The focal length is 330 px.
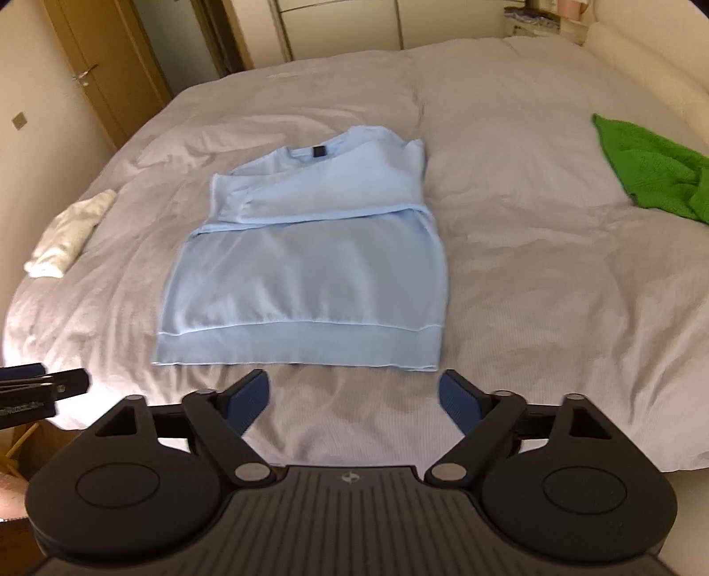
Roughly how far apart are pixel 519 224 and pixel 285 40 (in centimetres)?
228.9

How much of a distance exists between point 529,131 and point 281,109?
699 millimetres

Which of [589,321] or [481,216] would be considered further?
[481,216]

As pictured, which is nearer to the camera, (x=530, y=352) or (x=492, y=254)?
(x=530, y=352)

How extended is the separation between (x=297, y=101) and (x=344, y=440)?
0.95 meters

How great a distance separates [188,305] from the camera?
0.47m

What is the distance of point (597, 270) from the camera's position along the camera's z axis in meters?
0.40

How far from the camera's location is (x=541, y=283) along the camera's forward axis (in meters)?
0.41

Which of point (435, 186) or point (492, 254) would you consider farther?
point (435, 186)

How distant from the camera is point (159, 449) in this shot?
0.06 m

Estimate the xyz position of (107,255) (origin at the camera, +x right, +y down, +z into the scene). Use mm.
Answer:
(-599, -113, 626)

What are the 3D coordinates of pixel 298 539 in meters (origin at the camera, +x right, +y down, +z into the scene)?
(-0.009, 0.037, 0.041)

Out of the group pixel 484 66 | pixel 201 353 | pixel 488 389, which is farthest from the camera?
pixel 484 66

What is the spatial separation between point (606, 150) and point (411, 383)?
1.994ft

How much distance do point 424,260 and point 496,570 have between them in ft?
1.46

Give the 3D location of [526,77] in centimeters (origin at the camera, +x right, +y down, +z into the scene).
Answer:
(43.4, -57.1, 60.7)

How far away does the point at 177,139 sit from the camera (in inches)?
31.60

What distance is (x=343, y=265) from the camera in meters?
0.46

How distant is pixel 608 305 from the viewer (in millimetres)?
363

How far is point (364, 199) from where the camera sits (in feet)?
1.83

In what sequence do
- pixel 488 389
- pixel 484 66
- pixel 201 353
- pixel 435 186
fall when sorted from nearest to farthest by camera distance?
pixel 488 389, pixel 201 353, pixel 435 186, pixel 484 66

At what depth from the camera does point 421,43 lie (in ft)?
5.59

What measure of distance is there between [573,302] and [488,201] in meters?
0.23
